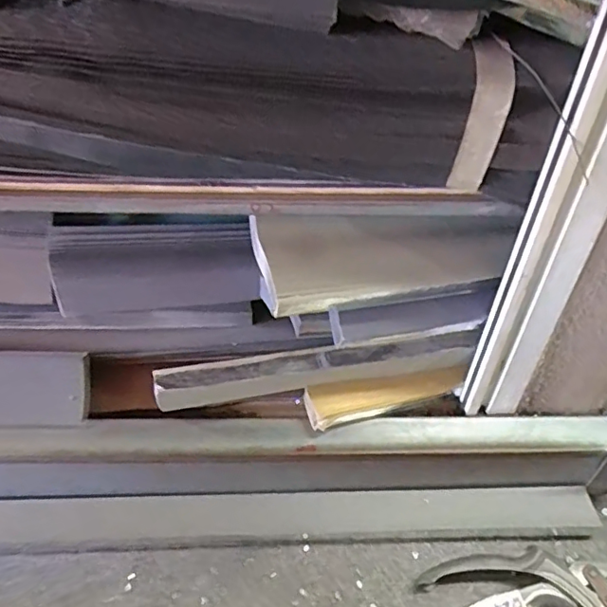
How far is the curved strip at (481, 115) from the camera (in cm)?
35.9
